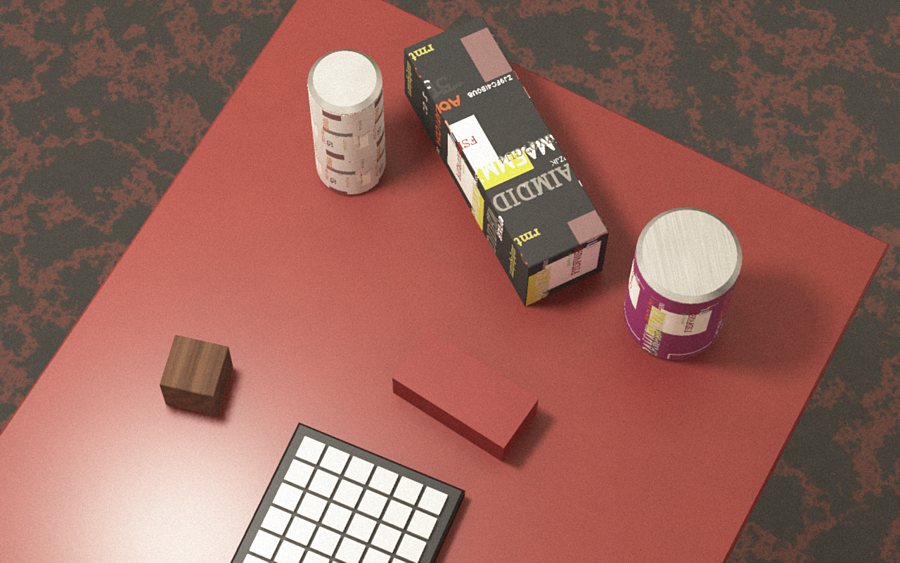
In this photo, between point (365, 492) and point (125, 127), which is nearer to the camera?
point (365, 492)

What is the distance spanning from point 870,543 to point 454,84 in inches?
38.95

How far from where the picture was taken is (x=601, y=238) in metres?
1.517

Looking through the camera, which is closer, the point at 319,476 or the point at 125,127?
the point at 319,476

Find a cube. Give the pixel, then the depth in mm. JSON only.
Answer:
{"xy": [196, 375], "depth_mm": 1496}

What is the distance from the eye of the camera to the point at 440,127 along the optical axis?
157.1 cm

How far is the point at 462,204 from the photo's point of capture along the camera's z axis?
159.8cm

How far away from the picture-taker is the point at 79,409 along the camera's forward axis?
152.7 centimetres

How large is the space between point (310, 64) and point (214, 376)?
28.8 centimetres

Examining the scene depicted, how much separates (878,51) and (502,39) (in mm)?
462

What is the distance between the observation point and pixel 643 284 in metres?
1.465

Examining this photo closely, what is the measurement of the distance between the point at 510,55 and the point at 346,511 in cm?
118.9

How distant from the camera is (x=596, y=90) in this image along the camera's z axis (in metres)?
2.555

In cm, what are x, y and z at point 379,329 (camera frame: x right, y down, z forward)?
(-5.2, 3.6, 155.5)

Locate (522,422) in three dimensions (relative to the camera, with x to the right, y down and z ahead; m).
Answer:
(0.051, 0.100, 1.495)

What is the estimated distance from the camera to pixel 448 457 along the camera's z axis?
4.967ft

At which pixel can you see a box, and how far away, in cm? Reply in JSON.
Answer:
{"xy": [504, 160], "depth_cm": 153.5}

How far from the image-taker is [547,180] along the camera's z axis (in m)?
1.529

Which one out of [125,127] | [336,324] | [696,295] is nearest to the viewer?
[696,295]
